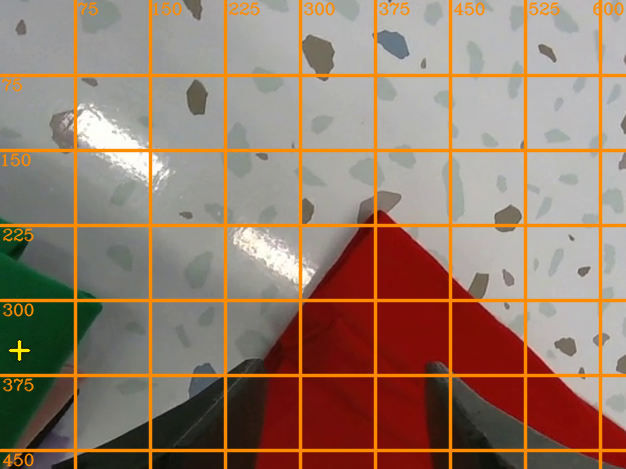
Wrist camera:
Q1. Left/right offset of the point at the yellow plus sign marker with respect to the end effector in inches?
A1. 3.2 inches to the left, more or less.

